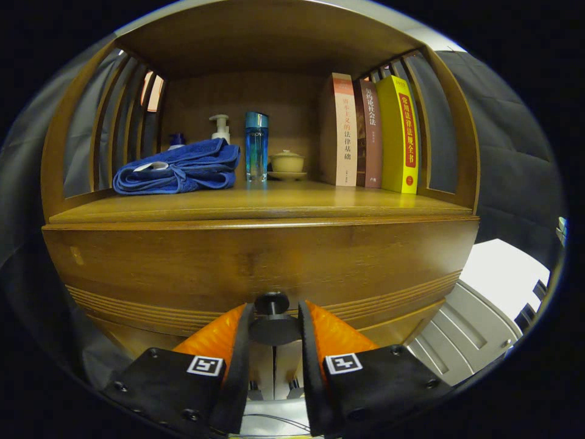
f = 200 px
> How far is the folded blue towel at (x=182, y=167) away from the saucer at (x=287, y=175)? Roughly is fine.
24 centimetres.
> From where this photo was taken, how far away is the folded blue towel at (x=182, y=167)? Roughly is fine.
21 centimetres.
> Which sits closer to the camera, the countertop at (x=267, y=206) or the saucer at (x=287, y=175), in this frame?
The countertop.
> So how far away from us is the white pump bottle at (x=220, y=128) in this picture? Roughly is fine.
39 centimetres.
> camera to the point at (x=314, y=251) distance pls
Roughly is fine.
14 centimetres.
> At what distance from the camera does the point at (x=246, y=197) appear? Roughly is fine.
18 centimetres.
> camera to the point at (x=225, y=114) distance pls
Roughly is fine.
41 centimetres.
> Which would the camera see as farther away: the point at (x=273, y=195) or the point at (x=358, y=251)?
The point at (x=273, y=195).
